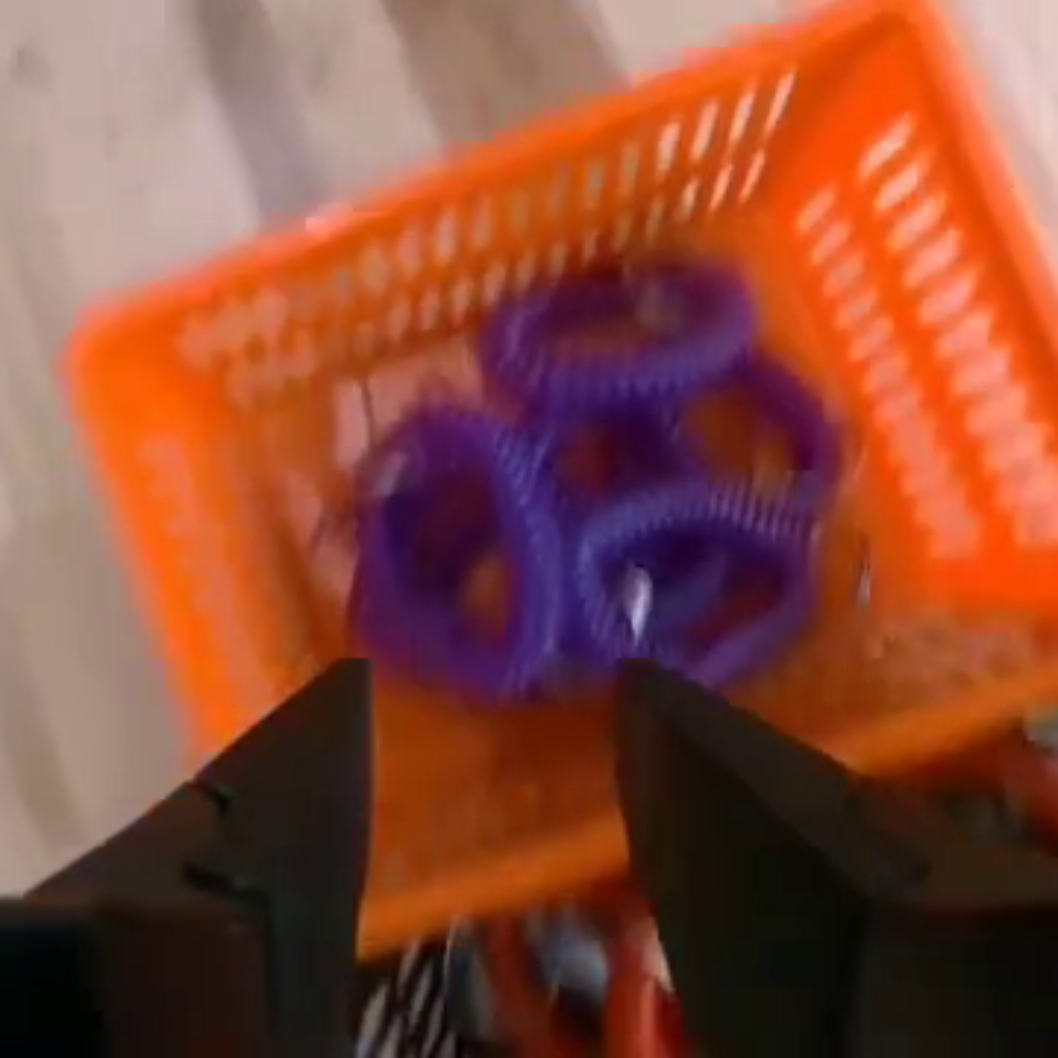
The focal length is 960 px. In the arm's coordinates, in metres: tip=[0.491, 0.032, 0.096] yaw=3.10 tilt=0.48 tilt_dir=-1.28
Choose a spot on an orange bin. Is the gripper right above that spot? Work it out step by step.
Orange bin: at (794, 160)
Spot straight below the gripper: (524, 669)
Offset right in the image ≈ 0.052 m
Offset up in the image ≈ 0.096 m
Image right, in the arm's axes = (cos(yaw), sin(yaw)) = (cos(3.10), sin(3.10)) = (-0.999, 0.042)
Image up, in the arm's axes = (-sin(yaw), cos(yaw)) = (-0.042, -0.999)
Move = offset right · image right + offset up · image up = 0.052 · (-0.999, 0.042) + 0.096 · (-0.042, -0.999) = (-0.056, -0.094) m
Goal = tip + move = (0.491, 0.032) + (-0.056, -0.094) = (0.435, -0.062) m
Distance to move = √((-0.056)² + (-0.094)²) = 0.109 m
Lined up (within 0.02 m)? 0.109 ≥ 0.02, so no
